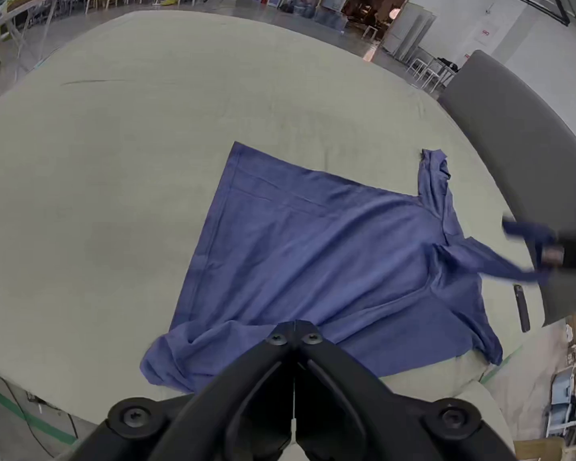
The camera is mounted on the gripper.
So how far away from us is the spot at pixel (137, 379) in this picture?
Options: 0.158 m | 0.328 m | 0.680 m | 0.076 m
0.158 m
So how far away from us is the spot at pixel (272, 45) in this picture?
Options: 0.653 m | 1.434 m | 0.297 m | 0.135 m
0.653 m
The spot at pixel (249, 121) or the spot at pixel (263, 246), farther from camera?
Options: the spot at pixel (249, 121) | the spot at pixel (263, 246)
the spot at pixel (249, 121)
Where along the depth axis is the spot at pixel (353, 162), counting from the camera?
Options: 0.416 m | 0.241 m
0.416 m
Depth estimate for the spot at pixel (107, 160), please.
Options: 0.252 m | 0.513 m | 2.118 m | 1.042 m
0.252 m
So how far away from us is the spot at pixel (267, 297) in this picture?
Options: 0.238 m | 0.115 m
0.238 m
